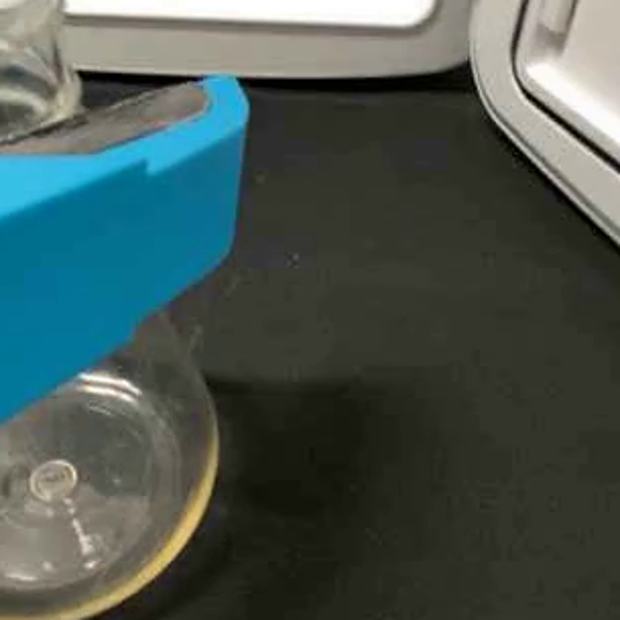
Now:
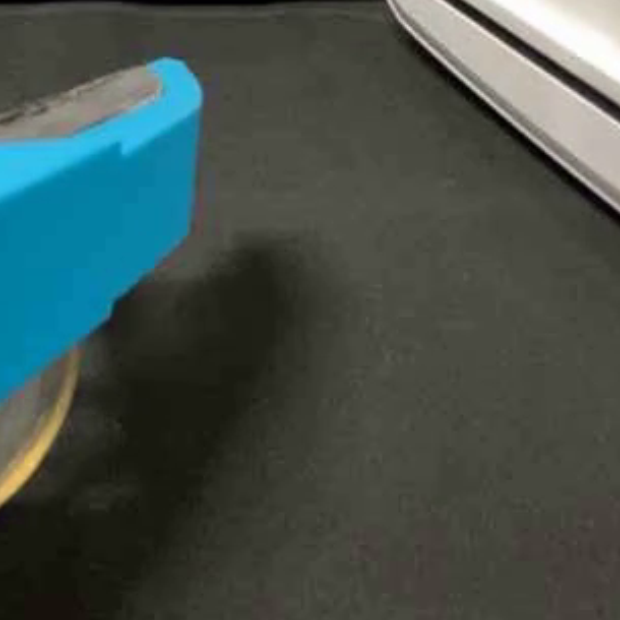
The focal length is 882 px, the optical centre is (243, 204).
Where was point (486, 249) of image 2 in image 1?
[562, 323]
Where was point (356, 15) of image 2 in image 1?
[452, 105]
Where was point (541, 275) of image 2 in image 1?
[609, 349]
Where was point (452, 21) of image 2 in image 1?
[537, 122]
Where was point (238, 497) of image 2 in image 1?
[355, 514]
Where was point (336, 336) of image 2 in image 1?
[433, 390]
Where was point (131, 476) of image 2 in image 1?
[268, 491]
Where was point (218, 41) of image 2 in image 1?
[331, 126]
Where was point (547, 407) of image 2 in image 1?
[610, 461]
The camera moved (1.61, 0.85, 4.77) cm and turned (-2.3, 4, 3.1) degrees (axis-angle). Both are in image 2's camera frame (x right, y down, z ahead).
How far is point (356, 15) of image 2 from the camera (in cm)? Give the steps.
Match in image 1: (452, 105)
Lens distortion: small
With the camera's turn undone = (452, 105) rotated by (2.3, -4, -3.1) degrees = (382, 61)
Disparity in y = 61 − 15 = 46 px
Pixels from centre = 61 − 204 = -143 px
Depth = (focal length × move down − pixels from centre × move ahead) ÷ disparity = (882 × 0.85 − (-143) × 4.77) ÷ 46 = (749.7 − (-682.11)) ÷ 46 = 1431.81 ÷ 46 = 31.1 cm
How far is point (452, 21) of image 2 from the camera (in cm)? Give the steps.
Match in image 1: (537, 122)
Lens distortion: small
With the camera's turn undone = (537, 122) rotated by (2.3, -4, -3.1) degrees = (466, 74)
Disparity in y = 74 − 21 = 53 px
Pixels from centre = 74 − 204 = -130 px
Depth = (focal length × move down − pixels from centre × move ahead) ÷ disparity = (882 × 0.85 − (-130) × 4.77) ÷ 53 = (749.7 − (-620.1)) ÷ 53 = 1369.8 ÷ 53 = 25.8 cm
